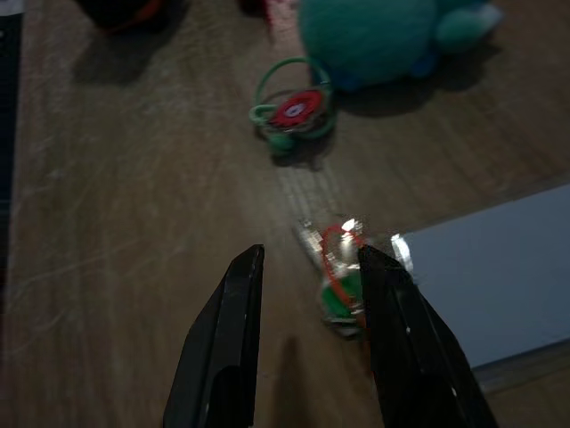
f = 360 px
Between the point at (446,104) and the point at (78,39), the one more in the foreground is the point at (446,104).
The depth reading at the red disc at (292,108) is 20 cm.
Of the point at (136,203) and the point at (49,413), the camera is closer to the point at (49,413).
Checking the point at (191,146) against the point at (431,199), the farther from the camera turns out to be the point at (191,146).
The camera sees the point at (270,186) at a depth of 19 cm.
